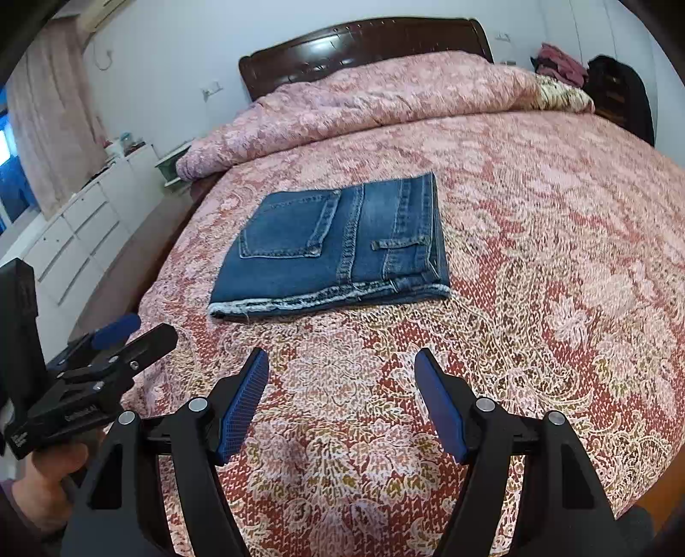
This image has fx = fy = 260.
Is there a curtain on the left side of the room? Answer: Yes, a curtain hangs on the left side of the room.
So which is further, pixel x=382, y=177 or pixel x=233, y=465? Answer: pixel x=382, y=177
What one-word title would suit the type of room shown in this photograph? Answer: Bedroom
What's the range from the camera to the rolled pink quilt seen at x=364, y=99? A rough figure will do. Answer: approximately 70 centimetres
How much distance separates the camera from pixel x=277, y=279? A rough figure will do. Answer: approximately 28 centimetres
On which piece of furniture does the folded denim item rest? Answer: On the bed
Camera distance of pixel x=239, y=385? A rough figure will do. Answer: approximately 9 centimetres
